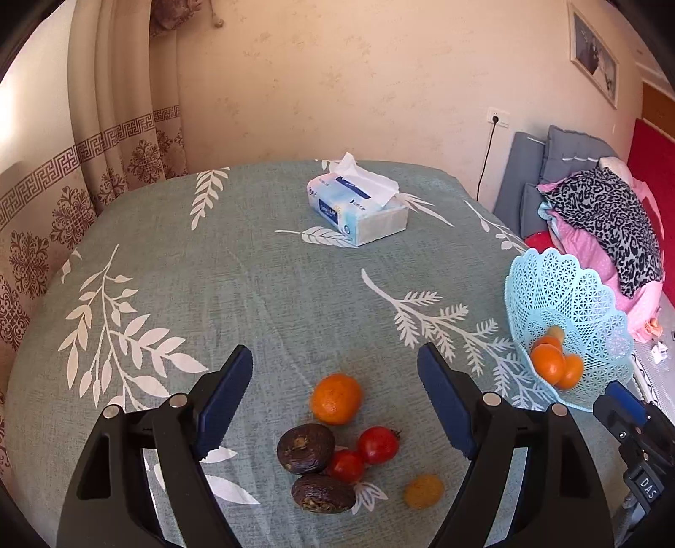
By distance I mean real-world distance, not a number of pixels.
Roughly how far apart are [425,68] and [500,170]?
30.60 inches

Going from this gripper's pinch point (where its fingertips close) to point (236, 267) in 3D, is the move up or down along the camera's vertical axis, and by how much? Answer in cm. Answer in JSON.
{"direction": "up", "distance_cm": 4.7}

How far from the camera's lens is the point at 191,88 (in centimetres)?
69.9

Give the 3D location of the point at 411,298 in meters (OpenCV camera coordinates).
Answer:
(0.082, 0.021, 0.269)

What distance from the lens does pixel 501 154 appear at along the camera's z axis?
1153mm

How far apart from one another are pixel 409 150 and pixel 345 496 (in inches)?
49.96

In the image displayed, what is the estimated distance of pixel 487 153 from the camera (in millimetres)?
1144

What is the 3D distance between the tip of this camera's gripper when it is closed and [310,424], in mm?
70

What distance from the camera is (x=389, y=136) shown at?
1029 mm

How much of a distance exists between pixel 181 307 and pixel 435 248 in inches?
12.68

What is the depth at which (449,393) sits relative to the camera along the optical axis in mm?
79

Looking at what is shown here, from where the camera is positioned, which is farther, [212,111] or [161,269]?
[212,111]

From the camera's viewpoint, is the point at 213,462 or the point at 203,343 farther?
the point at 203,343

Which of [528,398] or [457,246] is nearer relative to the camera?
[528,398]

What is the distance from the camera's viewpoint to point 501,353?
223 mm

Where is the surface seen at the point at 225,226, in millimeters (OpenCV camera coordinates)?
(-155, -74, 343)

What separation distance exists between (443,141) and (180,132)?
118.5 centimetres

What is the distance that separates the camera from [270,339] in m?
0.226

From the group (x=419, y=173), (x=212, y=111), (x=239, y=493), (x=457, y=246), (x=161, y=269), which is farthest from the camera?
(x=212, y=111)

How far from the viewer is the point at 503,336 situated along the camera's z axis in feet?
0.785

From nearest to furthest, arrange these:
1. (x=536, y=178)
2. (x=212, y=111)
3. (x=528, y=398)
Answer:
(x=528, y=398) → (x=212, y=111) → (x=536, y=178)

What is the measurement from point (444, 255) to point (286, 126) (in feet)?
2.956

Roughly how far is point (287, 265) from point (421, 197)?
0.969 ft

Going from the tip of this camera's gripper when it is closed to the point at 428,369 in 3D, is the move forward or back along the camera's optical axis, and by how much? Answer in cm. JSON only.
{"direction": "back", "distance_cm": 3.0}

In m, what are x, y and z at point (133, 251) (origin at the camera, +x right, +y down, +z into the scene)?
(-0.292, -0.039, 0.294)

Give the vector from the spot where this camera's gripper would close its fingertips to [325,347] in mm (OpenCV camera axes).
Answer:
(-8, 26, 95)

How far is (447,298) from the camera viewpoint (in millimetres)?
274
